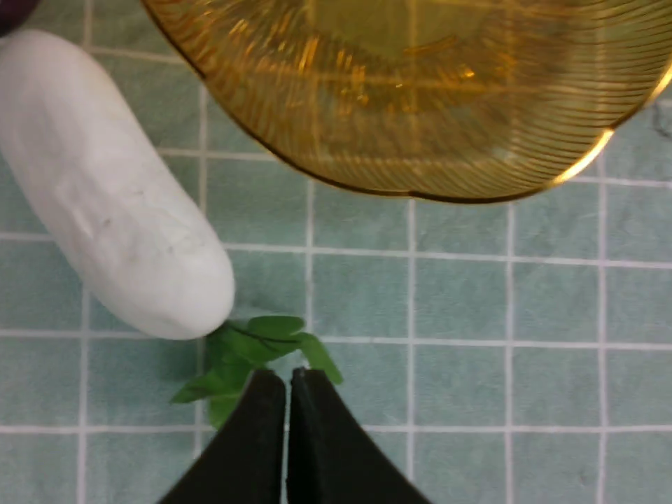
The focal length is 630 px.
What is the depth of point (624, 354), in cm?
30.3
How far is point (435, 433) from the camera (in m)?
0.286
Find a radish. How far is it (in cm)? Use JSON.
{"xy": [116, 211], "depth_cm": 21.1}
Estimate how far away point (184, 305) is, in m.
0.220
